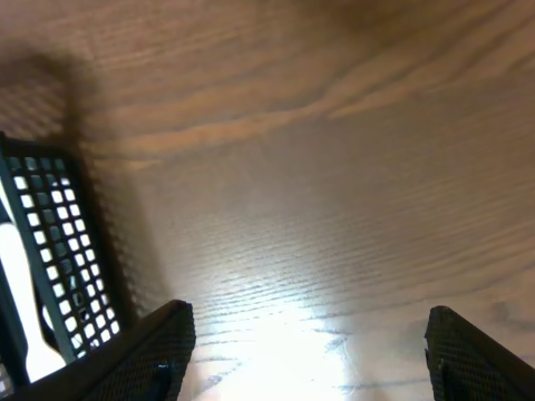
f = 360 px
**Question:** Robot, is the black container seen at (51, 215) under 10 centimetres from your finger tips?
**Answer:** no

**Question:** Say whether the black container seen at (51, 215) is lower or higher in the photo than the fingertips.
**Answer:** higher

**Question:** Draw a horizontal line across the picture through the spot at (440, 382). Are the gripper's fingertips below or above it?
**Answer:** above

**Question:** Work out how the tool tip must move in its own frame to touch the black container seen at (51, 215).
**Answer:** left: 17.7 centimetres / down: 4.2 centimetres / forward: 14.6 centimetres

